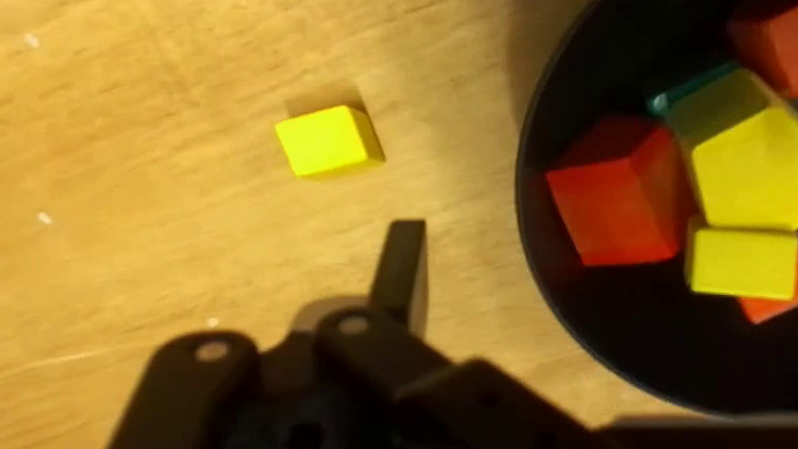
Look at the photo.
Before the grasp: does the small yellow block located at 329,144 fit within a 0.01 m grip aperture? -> No.
